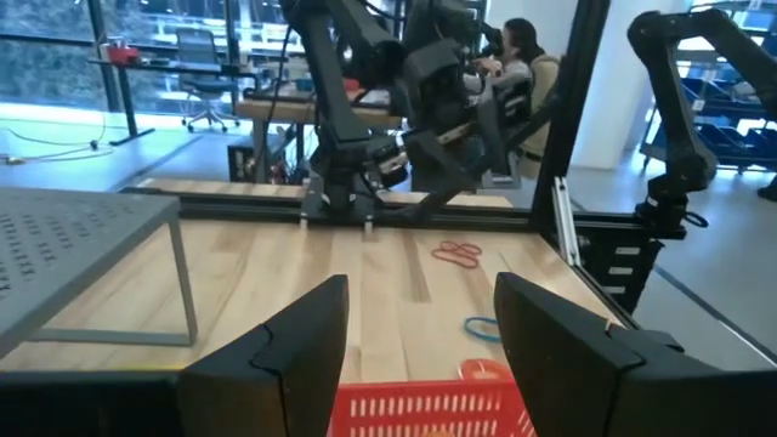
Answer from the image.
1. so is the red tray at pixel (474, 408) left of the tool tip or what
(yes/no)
No
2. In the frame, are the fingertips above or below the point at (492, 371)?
Above
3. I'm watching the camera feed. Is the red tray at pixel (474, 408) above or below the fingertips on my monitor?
Below
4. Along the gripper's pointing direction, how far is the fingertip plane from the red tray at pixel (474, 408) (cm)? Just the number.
13.9
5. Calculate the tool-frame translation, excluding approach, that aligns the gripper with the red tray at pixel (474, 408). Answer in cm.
right 5.4 and down 18.4
